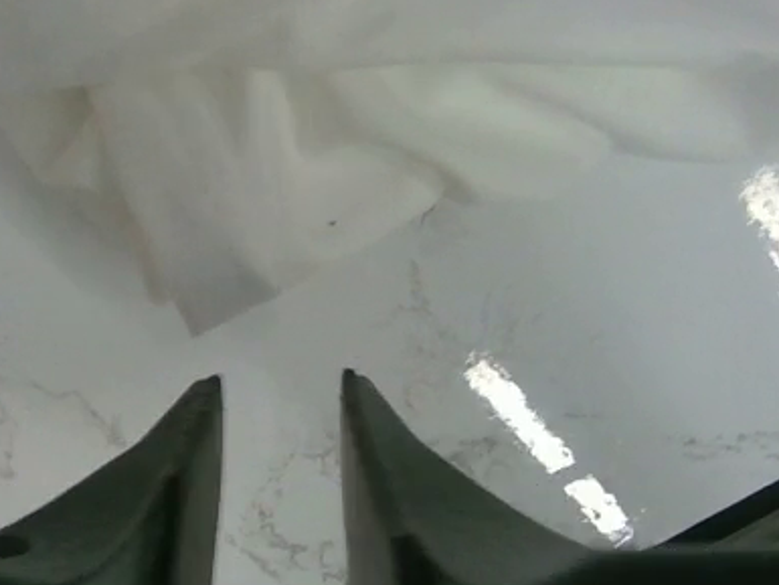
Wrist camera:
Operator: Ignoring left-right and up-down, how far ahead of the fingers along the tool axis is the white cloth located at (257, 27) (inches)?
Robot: 1.3 inches.
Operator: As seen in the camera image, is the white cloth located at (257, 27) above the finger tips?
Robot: Yes.
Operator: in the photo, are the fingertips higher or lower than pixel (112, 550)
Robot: Higher.
